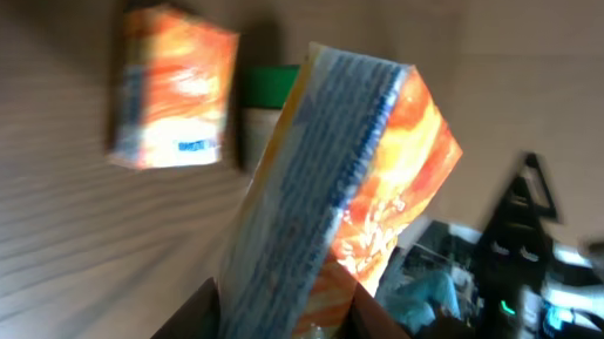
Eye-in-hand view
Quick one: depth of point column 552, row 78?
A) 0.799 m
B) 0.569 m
A
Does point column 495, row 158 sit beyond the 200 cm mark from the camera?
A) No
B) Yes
A
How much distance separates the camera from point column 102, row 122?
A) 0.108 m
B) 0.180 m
B
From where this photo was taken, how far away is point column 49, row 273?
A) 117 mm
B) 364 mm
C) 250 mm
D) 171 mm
D
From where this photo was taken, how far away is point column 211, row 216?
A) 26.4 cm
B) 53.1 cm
A
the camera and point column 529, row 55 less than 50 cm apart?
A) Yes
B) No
B
